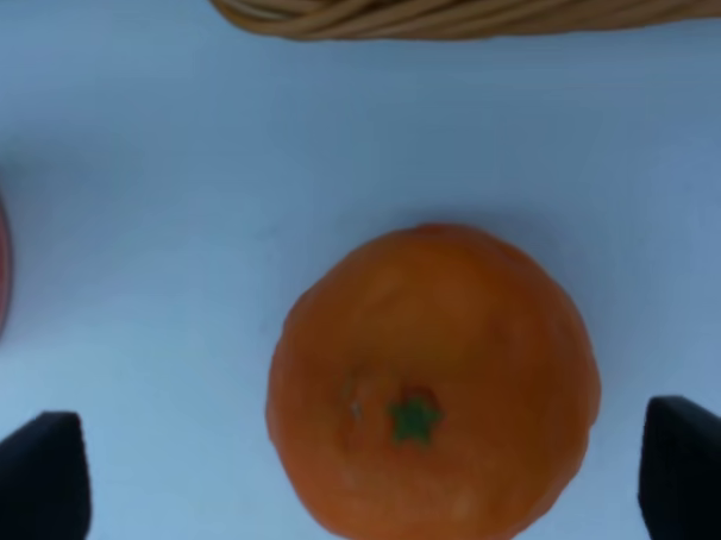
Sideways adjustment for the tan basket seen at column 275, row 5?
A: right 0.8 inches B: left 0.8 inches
B

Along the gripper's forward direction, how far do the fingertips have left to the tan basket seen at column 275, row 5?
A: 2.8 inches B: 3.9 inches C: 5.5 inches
B

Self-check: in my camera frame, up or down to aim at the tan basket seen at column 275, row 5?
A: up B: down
A

